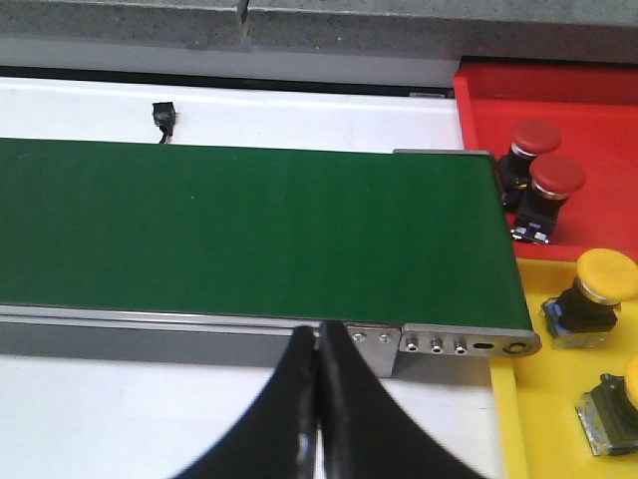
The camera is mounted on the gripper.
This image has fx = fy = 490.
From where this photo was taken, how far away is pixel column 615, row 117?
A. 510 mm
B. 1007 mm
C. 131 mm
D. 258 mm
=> A
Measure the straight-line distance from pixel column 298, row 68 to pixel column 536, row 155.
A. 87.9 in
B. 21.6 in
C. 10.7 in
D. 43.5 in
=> C
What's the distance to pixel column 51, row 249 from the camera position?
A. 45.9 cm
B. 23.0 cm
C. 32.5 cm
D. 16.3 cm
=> C
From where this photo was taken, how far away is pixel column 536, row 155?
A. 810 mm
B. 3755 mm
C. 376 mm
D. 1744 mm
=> C
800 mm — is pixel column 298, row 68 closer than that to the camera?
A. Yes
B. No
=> A
